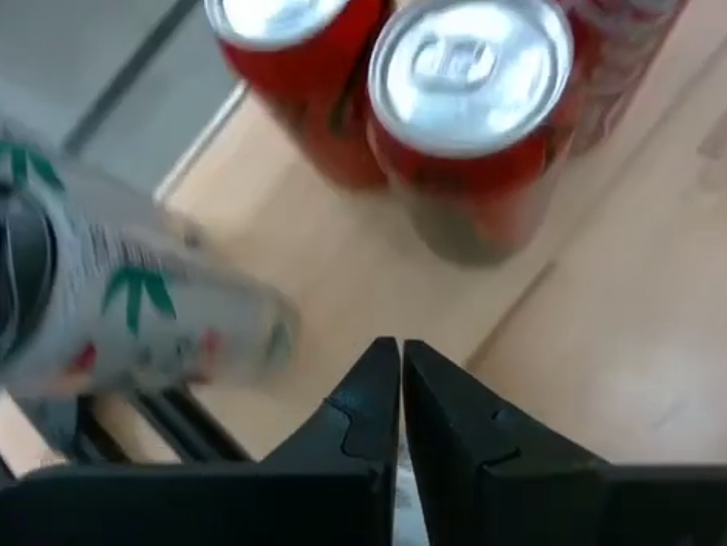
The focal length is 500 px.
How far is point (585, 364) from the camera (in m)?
0.266
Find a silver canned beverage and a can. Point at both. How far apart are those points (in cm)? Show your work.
Silver canned beverage: at (51, 303), depth ≈ 11.7 cm
Can: at (471, 65), depth ≈ 13.4 cm
Offset in the image plane ≈ 12.0 cm
Depth offset = 13.4 − 11.7 = 1.7 cm
Distance = √(offset in the image plane² + depth offset²) = √(12.0² + 1.7²) = 12.1 cm
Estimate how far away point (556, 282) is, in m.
0.277
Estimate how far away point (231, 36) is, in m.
0.156
